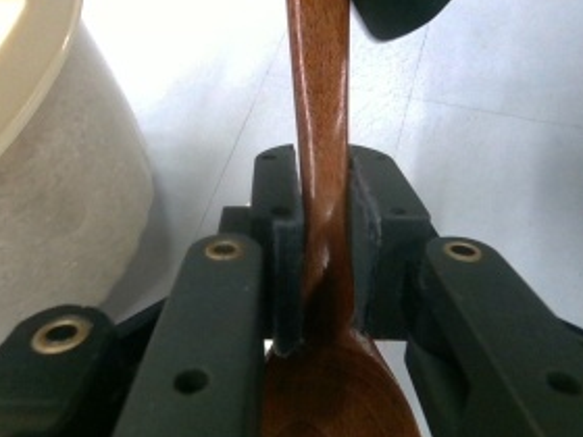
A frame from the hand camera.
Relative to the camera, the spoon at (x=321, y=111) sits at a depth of 9.6 centimetres.
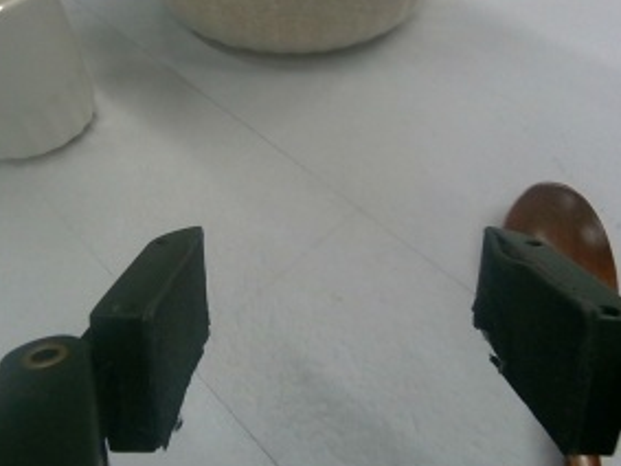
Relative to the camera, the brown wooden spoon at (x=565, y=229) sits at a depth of 17.5 centimetres.
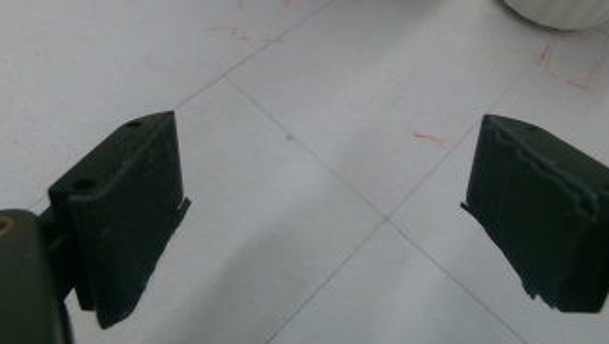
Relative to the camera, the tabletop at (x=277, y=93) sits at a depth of 17.6 centimetres.
